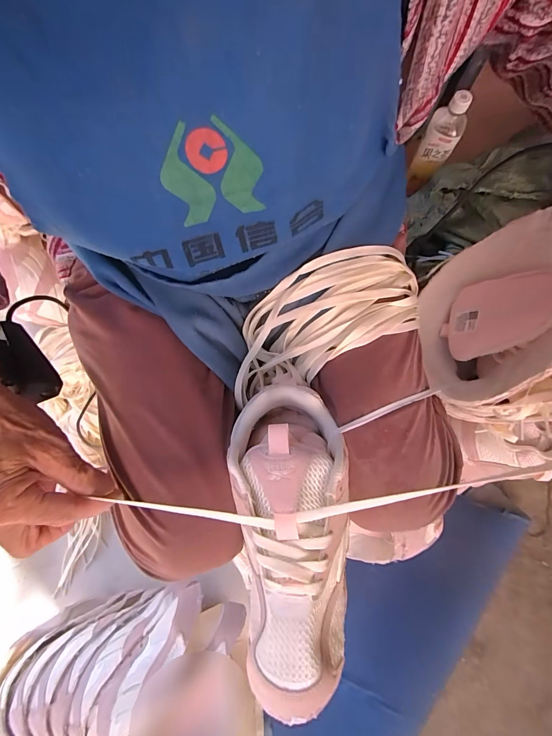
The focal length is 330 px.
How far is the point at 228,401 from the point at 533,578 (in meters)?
0.692

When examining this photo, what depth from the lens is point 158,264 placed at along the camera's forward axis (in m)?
0.245

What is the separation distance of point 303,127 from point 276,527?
0.844 ft

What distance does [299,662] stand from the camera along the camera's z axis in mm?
221

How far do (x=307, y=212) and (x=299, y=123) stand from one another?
0.212ft

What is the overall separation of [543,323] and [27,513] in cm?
40.1

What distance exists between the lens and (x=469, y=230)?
611 millimetres

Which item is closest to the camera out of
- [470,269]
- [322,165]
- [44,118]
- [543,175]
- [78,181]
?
[44,118]

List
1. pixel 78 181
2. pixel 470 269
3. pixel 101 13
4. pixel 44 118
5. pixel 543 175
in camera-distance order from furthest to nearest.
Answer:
pixel 543 175
pixel 470 269
pixel 78 181
pixel 44 118
pixel 101 13

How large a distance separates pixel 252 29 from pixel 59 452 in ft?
0.860

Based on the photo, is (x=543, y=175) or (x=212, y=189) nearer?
(x=212, y=189)

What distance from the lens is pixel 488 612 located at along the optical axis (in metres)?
0.596

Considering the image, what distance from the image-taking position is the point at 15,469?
20.3 centimetres

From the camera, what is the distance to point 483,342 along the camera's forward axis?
318mm

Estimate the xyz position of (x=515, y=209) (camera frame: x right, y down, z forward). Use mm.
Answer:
(419, -277, 572)

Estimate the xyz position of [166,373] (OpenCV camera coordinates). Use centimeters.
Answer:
(-9.5, 0.4, 28.1)

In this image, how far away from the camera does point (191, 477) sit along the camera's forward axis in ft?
0.862

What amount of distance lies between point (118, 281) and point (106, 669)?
53.3cm

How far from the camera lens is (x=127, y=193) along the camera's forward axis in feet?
0.677

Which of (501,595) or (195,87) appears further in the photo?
(501,595)

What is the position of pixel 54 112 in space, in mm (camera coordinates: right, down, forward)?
(-113, -130, 162)

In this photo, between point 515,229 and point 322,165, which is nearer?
point 322,165

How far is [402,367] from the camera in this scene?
0.293 metres
